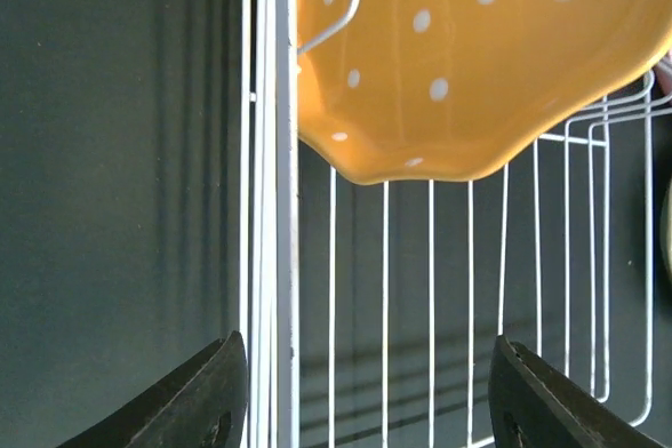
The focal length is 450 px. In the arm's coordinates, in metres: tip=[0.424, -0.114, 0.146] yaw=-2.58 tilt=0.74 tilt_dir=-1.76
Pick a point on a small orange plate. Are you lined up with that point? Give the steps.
Small orange plate: pixel (480, 46)
Where the gripper would land, going straight down: (221, 296)
Error right in the picture ≈ 0.045 m
Error up in the picture ≈ 0.084 m
Picture right, in the arm's axes = (cos(yaw), sin(yaw)) = (cos(-2.58), sin(-2.58)) = (-0.846, -0.533)
Picture up, in the arm's axes = (-sin(yaw), cos(yaw)) = (0.533, -0.846)
Move = error right × picture right + error up × picture up = 0.045 × (-0.846, -0.533) + 0.084 × (0.533, -0.846) = (0.007, -0.095) m
Goal = tip + move = (0.424, -0.114) + (0.007, -0.095) = (0.431, -0.209) m
Length of the move = √(0.007² + (-0.095)²) = 0.095 m
Lined up (within 0.02 m)? 0.095 ≥ 0.02, so no
